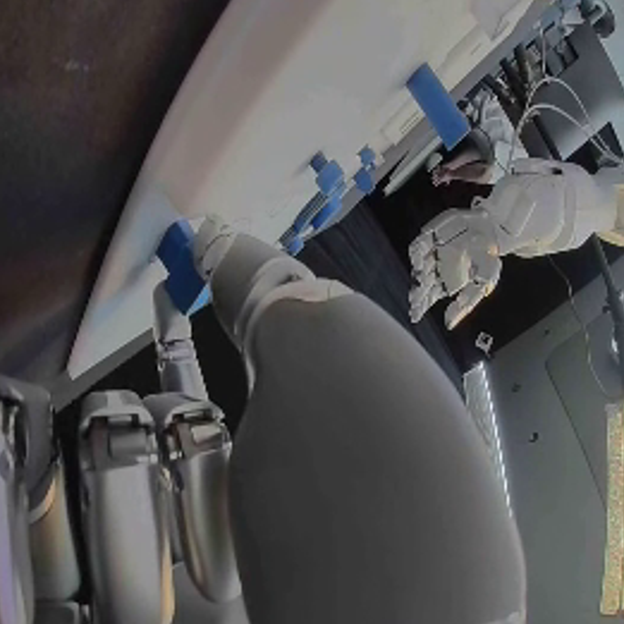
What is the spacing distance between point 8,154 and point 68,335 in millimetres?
96

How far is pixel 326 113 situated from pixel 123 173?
72 millimetres

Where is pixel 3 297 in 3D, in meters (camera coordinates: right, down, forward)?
(-0.088, -0.006, 0.065)

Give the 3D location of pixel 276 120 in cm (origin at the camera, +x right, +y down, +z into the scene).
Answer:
(-0.9, -4.4, 8.7)

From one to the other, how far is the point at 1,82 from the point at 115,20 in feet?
0.078

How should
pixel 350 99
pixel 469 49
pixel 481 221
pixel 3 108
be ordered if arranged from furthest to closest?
pixel 481 221, pixel 469 49, pixel 350 99, pixel 3 108

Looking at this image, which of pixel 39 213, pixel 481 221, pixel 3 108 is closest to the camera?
pixel 3 108

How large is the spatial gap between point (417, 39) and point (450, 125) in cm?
4.6

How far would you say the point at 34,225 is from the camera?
0.204ft

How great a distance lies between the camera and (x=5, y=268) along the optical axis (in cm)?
6.0

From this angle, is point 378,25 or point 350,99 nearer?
point 378,25

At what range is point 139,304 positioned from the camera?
15.2cm

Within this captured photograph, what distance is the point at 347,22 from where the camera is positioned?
0.071 meters

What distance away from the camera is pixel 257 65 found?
0.223 feet

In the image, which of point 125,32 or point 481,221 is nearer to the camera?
point 125,32

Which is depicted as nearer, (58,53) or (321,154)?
(58,53)

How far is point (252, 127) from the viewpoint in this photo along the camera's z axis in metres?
0.080

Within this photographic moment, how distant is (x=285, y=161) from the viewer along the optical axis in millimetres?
120

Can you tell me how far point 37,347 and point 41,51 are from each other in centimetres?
10.1

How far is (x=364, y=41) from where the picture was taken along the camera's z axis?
3.42 inches

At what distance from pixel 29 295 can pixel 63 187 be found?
0.036 meters

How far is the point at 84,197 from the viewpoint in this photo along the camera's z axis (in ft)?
0.241

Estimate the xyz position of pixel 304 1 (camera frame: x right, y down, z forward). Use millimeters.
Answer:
(1, -55, 60)
